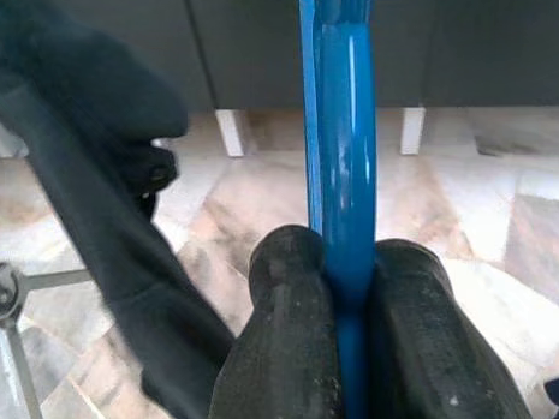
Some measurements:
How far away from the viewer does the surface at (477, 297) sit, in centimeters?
87 centimeters

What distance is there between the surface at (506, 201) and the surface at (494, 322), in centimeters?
29 centimeters

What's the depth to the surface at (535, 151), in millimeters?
1065 millimeters

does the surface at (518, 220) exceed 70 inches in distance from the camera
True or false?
false

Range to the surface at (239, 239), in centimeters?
102 centimeters

